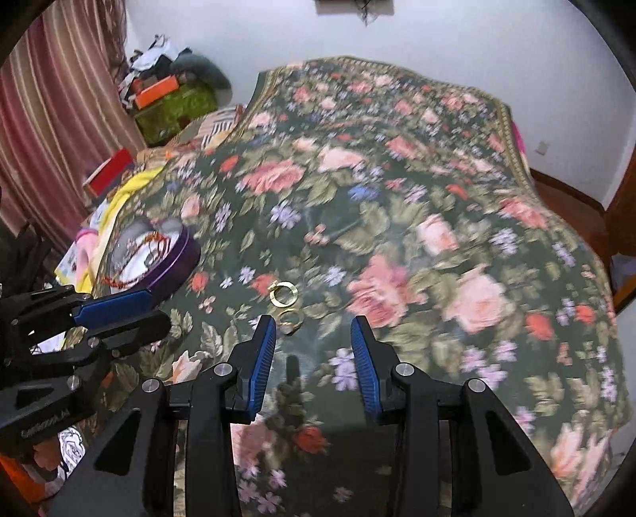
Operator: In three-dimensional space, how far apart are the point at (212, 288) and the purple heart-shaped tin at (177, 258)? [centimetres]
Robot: 4.1 centimetres
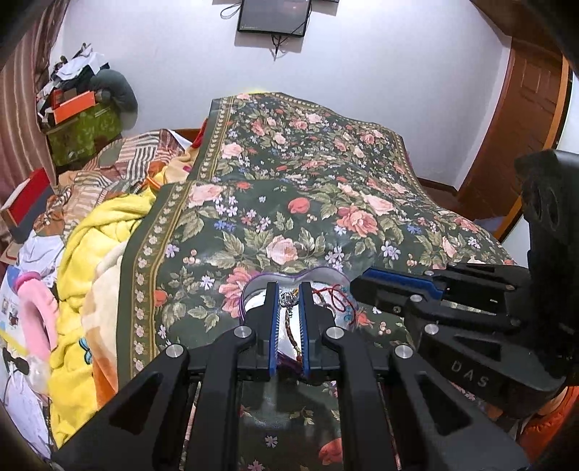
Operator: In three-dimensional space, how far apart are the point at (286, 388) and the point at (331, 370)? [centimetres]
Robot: 11.0 centimetres
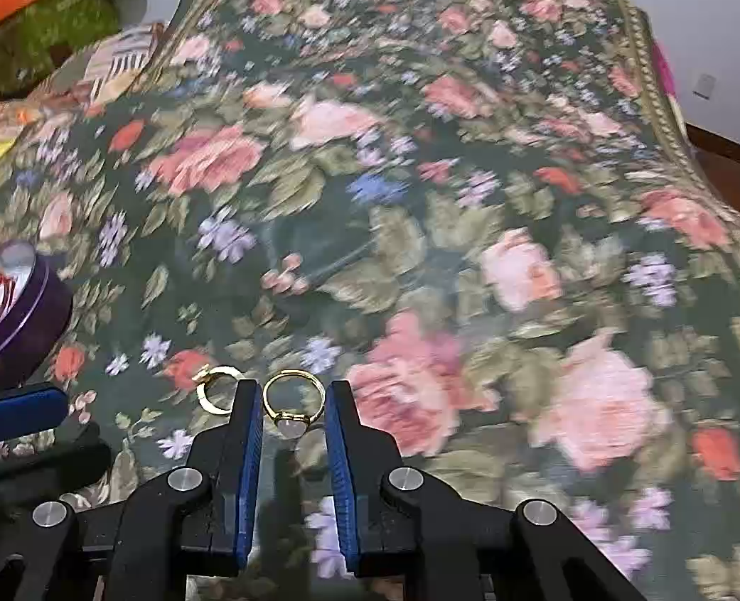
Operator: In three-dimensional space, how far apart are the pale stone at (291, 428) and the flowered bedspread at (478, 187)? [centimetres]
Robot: 13.0 centimetres
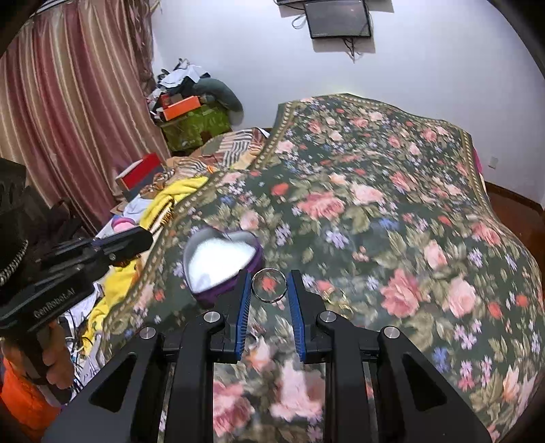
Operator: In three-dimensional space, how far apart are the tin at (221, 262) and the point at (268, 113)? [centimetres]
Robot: 161.8 centimetres
